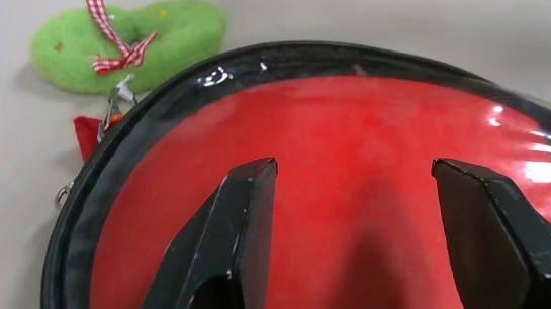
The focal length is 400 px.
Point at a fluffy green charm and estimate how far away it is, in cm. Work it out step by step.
Position in the image: (189, 26)
Edge pixels: (31, 56), (222, 40)
Apparent size = sqrt((222 - 31)^2 + (56 - 40)^2) = 192 px
True size ≈ 8.9 cm
Distance = focal length * true size / apparent size = 400 * 8.9 / 192 = 18.5 cm
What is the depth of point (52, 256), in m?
0.11
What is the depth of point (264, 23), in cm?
24.0
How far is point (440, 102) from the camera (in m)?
0.16
